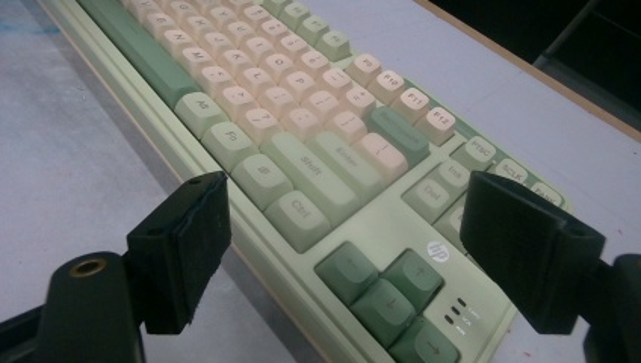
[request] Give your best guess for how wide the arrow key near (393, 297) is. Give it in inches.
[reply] About 0.7 inches.
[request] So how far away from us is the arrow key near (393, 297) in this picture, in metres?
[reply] I'd say 0.116 metres.
